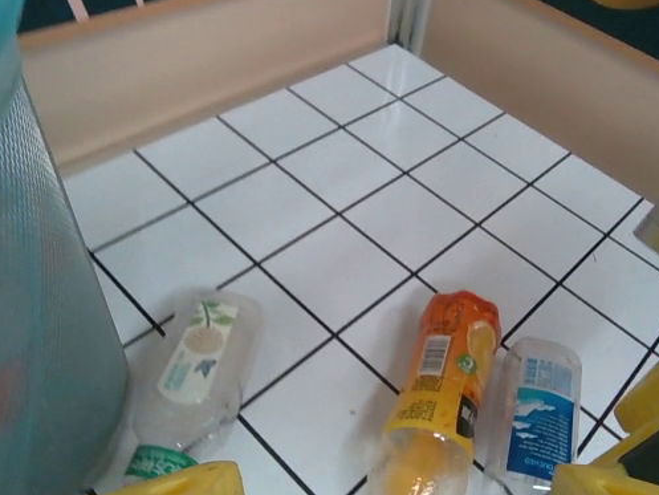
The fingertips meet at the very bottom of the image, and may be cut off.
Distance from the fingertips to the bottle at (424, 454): 241 mm.
